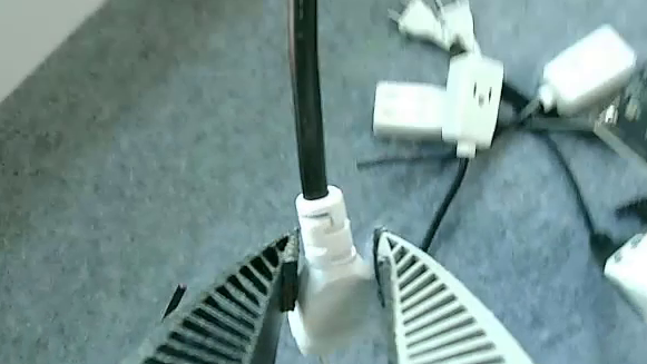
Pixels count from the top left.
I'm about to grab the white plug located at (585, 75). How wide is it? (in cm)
approximately 4.1 centimeters

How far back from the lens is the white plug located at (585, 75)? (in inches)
approximately 12.3 inches

